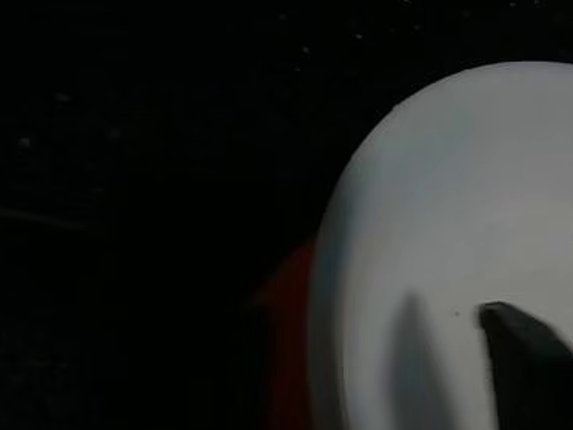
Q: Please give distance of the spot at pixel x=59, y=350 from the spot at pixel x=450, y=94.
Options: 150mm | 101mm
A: 101mm
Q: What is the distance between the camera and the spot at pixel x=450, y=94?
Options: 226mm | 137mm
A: 137mm
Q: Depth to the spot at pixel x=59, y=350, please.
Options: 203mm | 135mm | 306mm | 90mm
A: 135mm
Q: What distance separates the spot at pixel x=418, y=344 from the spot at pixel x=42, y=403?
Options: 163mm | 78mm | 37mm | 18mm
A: 78mm
